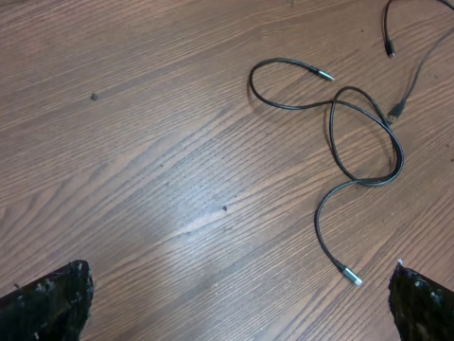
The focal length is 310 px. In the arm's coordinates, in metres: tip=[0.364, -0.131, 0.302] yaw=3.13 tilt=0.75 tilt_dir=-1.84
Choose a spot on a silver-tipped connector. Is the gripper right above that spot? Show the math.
Silver-tipped connector: at (349, 273)
Spot straight below the gripper: (187, 260)
Error right in the picture ≈ 0.224 m
Error up in the picture ≈ -0.016 m
Picture right, in the arm's axes = (cos(yaw), sin(yaw)) = (cos(3.13), sin(3.13)) = (-1.000, 0.012)
Picture up, in the arm's axes = (-sin(yaw), cos(yaw)) = (-0.012, -1.000)
Move = error right · picture right + error up · picture up = 0.224 · (-1.000, 0.012) + (-0.016) · (-0.012, -1.000) = (-0.224, 0.019) m
New position = tip + move = (0.364, -0.131) + (-0.224, 0.019) = (0.140, -0.112) m
Length of the move = √((-0.224)² + 0.019²) = 0.225 m
Lined up (within 0.02 m)? 0.225 ≥ 0.02, so no
